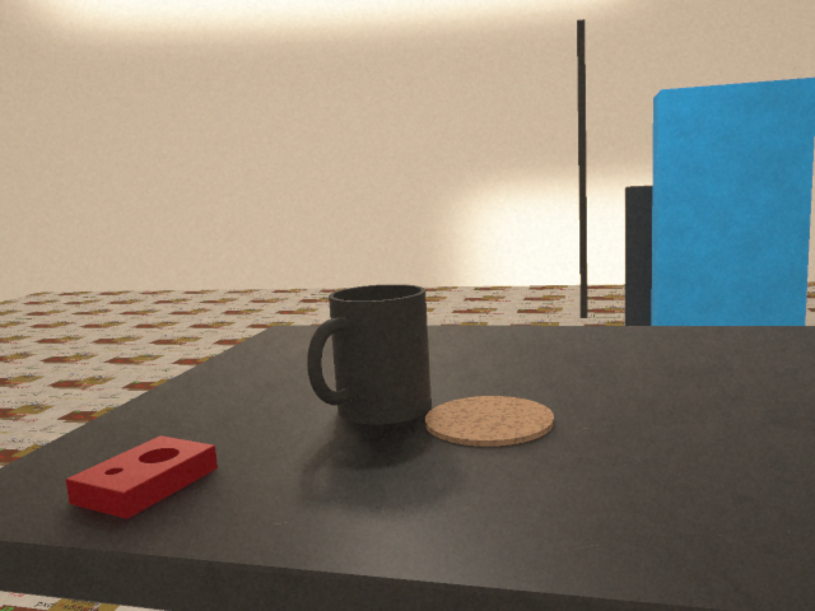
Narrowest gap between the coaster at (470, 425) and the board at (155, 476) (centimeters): 14.1
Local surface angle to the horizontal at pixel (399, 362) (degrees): 90
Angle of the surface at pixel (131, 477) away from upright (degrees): 90
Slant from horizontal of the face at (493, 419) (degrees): 0
